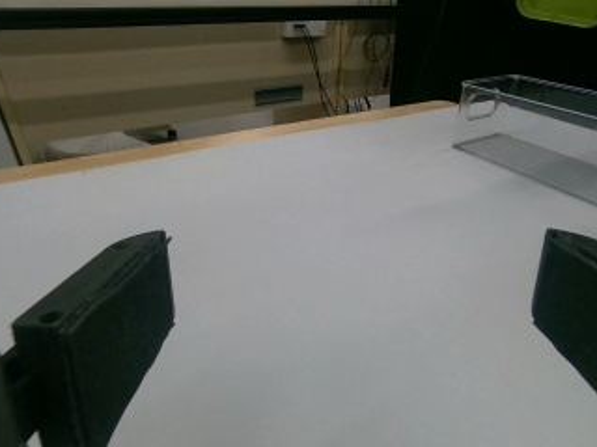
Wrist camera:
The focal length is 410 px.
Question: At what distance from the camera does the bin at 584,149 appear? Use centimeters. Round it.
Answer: 35 cm.

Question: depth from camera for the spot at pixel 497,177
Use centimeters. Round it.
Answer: 40 cm.

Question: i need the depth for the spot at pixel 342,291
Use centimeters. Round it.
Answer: 25 cm.

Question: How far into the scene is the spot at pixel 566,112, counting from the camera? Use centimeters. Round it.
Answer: 35 cm.

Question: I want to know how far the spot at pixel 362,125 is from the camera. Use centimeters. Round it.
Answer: 54 cm.

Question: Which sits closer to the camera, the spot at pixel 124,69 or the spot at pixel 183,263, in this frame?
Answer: The spot at pixel 183,263.

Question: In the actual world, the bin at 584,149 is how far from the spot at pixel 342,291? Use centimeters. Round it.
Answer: 27 cm.

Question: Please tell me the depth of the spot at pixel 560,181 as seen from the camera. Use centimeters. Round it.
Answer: 37 cm.

